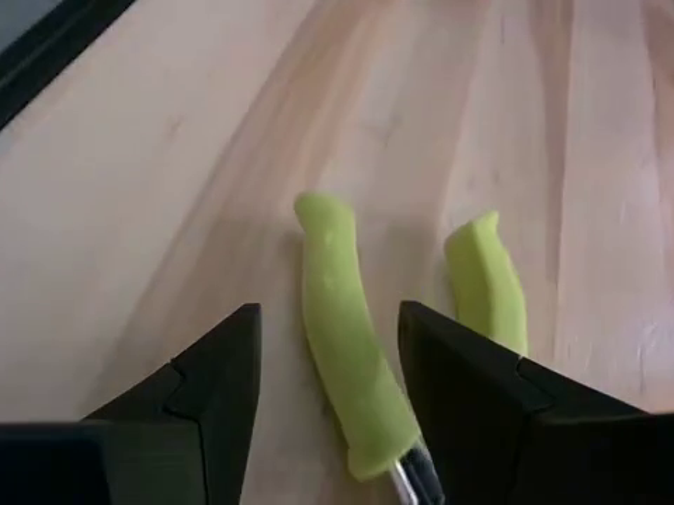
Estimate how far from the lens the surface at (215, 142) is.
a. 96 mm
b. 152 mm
b. 152 mm
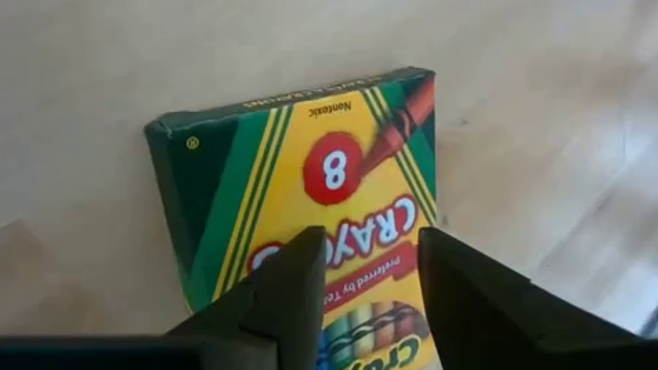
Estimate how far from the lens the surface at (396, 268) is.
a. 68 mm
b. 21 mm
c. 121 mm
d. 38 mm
c. 121 mm
